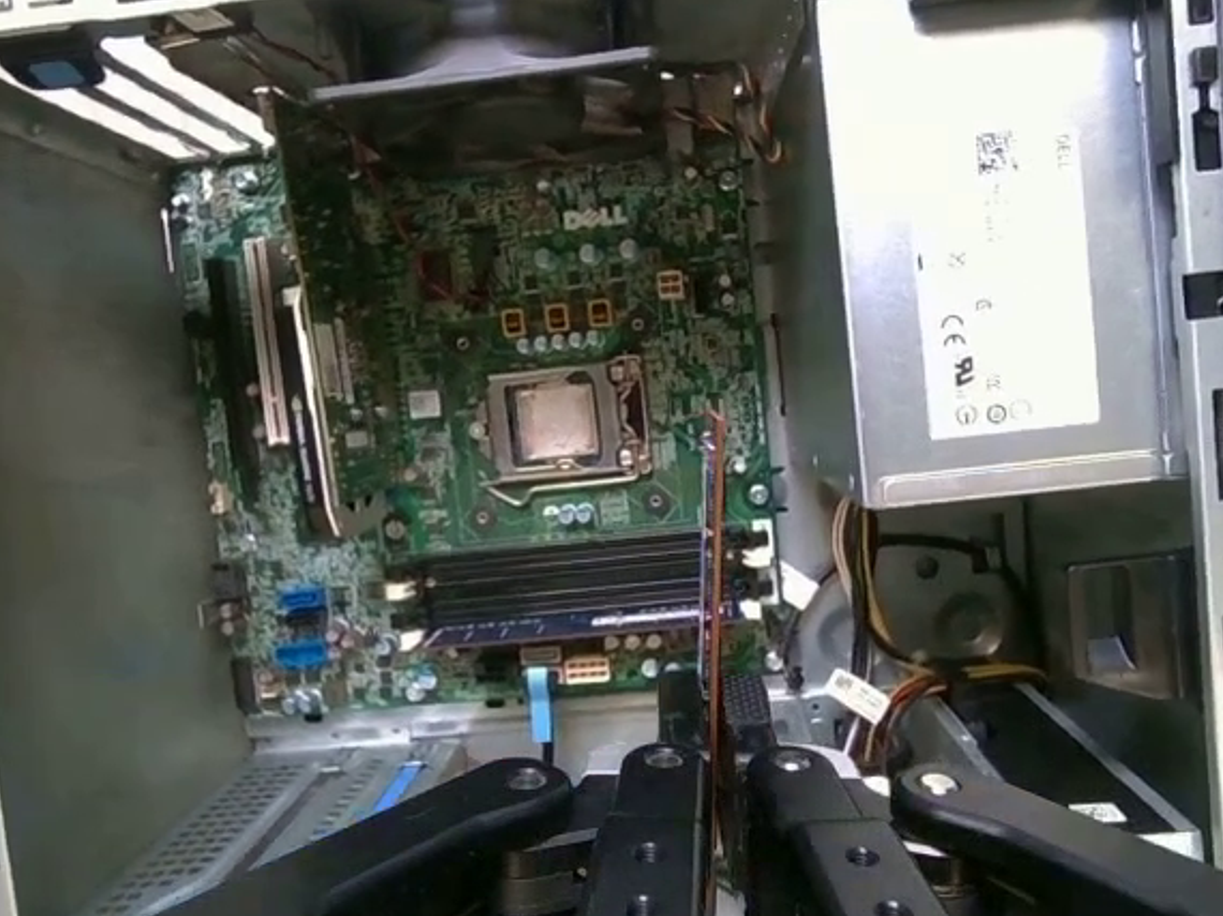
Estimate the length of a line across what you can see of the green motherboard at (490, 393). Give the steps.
Real size ≈ 24.3 cm
Edges: (203, 415), (762, 374)
Size in the image = sqrt((762 - 203)^2 + (415 - 374)^2) = 561 px
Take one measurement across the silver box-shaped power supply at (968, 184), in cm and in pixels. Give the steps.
Real size ≈ 12.2 cm
Edges: (958, 8), (986, 496)
Size in the image = sqrt((986 - 958)^2 + (496 - 8)^2) = 489 px
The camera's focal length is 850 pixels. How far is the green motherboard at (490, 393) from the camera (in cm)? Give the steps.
Depth = focal length * real size / size in the image = 850 * 24.3 / 561 = 36.8 cm
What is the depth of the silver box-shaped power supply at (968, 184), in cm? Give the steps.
Depth = focal length * real size / size in the image = 850 * 12.2 / 489 = 21.2 cm
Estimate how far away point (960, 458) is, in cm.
21.5
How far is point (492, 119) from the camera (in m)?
0.25
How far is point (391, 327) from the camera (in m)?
0.36
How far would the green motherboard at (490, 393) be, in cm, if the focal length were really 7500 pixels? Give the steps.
Depth = focal length * real size / size in the image = 7500 * 24.3 / 561 = 324.9 cm
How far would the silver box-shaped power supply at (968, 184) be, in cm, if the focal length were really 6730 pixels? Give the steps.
Depth = focal length * real size / size in the image = 6730 * 12.2 / 489 = 167.9 cm
